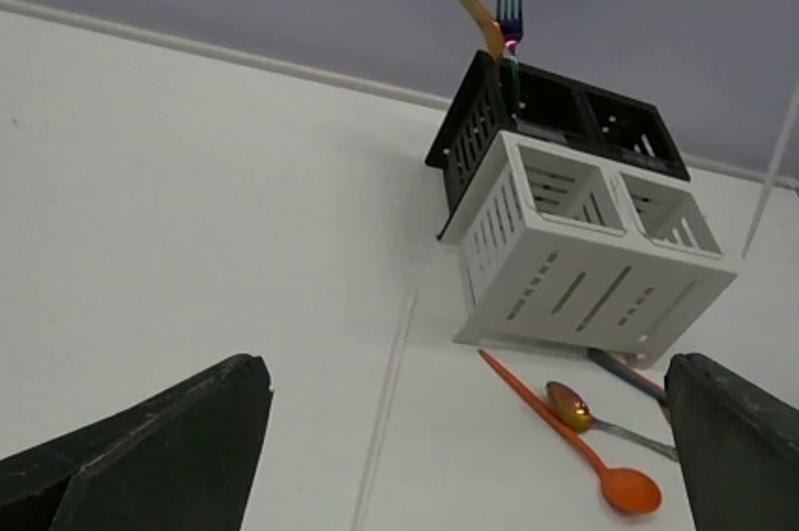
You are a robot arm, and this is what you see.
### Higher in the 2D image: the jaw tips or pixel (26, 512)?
the jaw tips

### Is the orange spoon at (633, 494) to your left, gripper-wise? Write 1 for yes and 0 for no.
0

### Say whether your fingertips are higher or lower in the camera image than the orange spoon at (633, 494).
higher

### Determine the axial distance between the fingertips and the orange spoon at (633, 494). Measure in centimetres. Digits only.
13.4

